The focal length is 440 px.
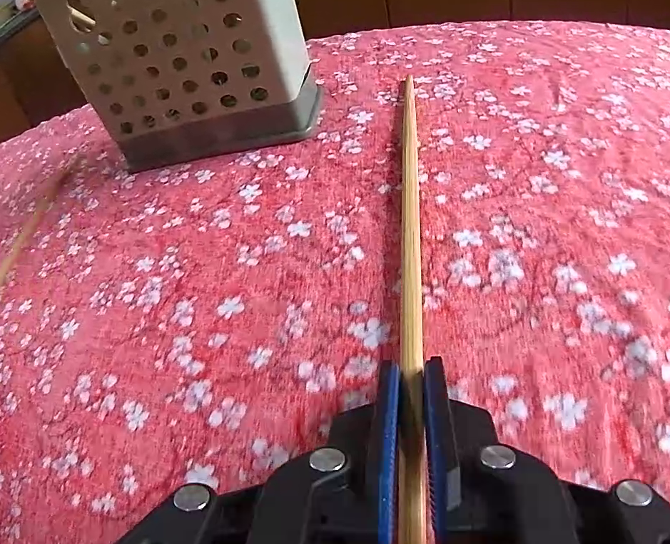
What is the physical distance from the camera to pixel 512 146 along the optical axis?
7.39 inches

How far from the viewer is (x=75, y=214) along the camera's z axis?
0.249 metres

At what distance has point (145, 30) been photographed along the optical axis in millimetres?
181

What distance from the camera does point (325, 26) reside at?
1.208 metres

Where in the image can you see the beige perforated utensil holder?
(176,36)

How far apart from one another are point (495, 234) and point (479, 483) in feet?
0.349

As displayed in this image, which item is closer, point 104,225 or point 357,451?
point 357,451

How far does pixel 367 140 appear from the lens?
0.215m

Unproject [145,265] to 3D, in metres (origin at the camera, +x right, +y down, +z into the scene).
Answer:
(-0.091, -0.003, 0.196)

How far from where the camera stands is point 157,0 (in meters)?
0.167

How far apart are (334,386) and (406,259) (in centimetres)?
5.0

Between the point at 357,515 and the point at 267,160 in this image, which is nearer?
the point at 357,515

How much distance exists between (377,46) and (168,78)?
15.6 cm

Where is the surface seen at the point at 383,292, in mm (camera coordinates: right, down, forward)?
(17, 7, 153)

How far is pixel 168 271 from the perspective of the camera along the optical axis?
189 millimetres

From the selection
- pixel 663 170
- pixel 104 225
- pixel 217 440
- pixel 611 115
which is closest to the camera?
pixel 217 440

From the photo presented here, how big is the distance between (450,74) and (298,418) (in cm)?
21.3

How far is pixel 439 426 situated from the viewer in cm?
8.7
